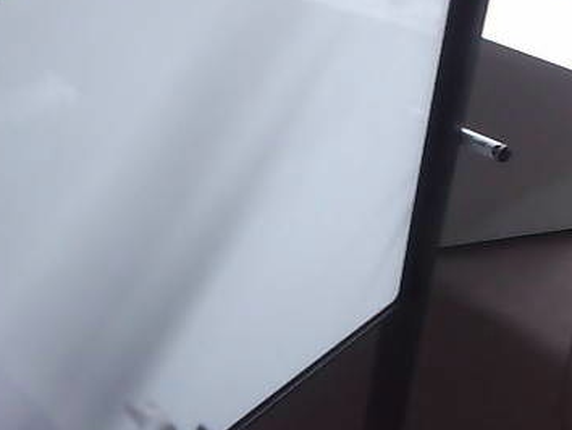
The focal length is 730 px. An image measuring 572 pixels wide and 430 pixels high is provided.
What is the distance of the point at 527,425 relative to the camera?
59.93 inches

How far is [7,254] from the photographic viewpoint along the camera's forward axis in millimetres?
368

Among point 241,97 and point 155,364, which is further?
point 155,364

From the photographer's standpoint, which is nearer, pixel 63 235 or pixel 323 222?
pixel 63 235

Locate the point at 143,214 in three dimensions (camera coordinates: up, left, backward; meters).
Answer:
(0.000, 0.084, -0.427)

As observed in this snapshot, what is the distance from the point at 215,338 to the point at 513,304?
4.612 feet

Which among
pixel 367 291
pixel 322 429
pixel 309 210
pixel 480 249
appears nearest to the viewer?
pixel 309 210

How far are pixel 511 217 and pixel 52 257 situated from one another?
68.29 inches

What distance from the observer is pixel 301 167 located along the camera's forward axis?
52.4cm

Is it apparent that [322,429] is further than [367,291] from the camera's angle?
Yes

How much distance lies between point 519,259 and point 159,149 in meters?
1.69

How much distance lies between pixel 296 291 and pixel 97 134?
266 mm

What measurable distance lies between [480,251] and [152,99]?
1.69 m

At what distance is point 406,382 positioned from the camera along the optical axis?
854mm

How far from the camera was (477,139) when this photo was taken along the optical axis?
64.8 cm

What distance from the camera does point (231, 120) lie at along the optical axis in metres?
0.45

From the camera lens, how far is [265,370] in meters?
0.62

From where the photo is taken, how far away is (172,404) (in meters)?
0.54

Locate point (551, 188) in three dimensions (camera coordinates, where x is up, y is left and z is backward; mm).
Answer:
(71, -682, -1928)

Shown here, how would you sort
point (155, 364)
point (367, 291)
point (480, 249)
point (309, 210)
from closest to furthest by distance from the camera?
point (155, 364)
point (309, 210)
point (367, 291)
point (480, 249)

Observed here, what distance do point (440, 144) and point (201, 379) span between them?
287 mm

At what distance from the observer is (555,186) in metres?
1.93

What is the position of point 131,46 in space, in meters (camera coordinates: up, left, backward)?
(0.086, 0.079, -0.365)
